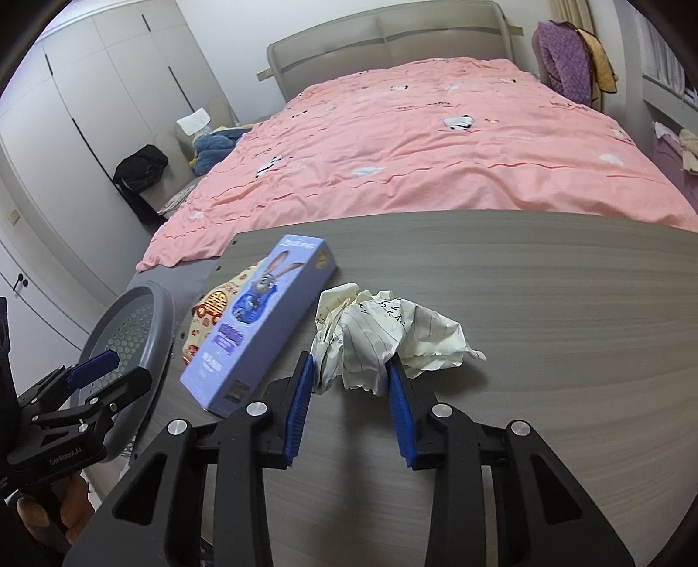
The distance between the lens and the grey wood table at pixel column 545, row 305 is 144 millimeters.
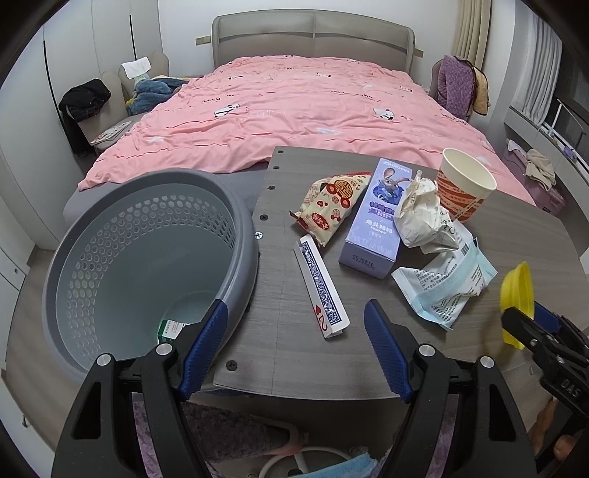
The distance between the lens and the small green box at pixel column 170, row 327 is 347 millimeters.
